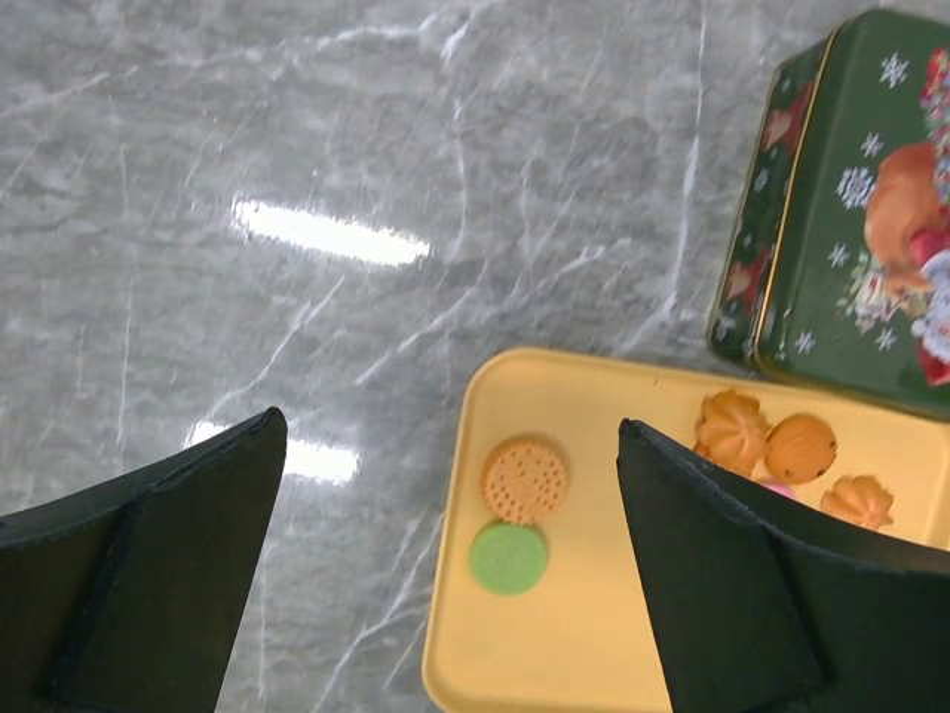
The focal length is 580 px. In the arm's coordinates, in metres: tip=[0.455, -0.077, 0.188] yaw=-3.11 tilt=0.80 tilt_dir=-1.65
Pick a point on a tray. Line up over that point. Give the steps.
Tray: pixel (569, 645)
Spot straight below the gripper: (427, 363)
Offset right in the picture ≈ 0.086 m
Offset up in the picture ≈ -0.169 m
Picture right, in the arm's axes = (cos(yaw), sin(yaw)) = (cos(-3.11), sin(-3.11)) = (-1.000, -0.032)
Picture up, in the arm's axes = (-sin(yaw), cos(yaw)) = (0.032, -1.000)
Move = offset right × picture right + offset up × picture up = 0.086 × (-1.000, -0.032) + (-0.169) × (0.032, -1.000) = (-0.091, 0.166) m
New position = tip + move = (0.455, -0.077) + (-0.091, 0.166) = (0.364, 0.089) m
Distance to move = √((-0.091)² + 0.166²) = 0.189 m
Lined up before the move (within 0.02 m)? 0.189 ≥ 0.02, so no
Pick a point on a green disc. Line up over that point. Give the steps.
Green disc: pixel (509, 553)
Spot straight below the gripper: (427, 363)
Offset right in the picture ≈ 0.047 m
Offset up in the picture ≈ -0.107 m
Picture right, in the arm's axes = (cos(yaw), sin(yaw)) = (cos(-3.11), sin(-3.11)) = (-1.000, -0.032)
Picture up, in the arm's axes = (-sin(yaw), cos(yaw)) = (0.032, -1.000)
Move = offset right × picture right + offset up × picture up = 0.047 × (-1.000, -0.032) + (-0.107) × (0.032, -1.000) = (-0.050, 0.105) m
New position = tip + move = (0.455, -0.077) + (-0.050, 0.105) = (0.405, 0.028) m
Distance to move = √((-0.050)² + 0.105²) = 0.116 m
Lined up before the move (within 0.02 m)? 0.116 ≥ 0.02, so no
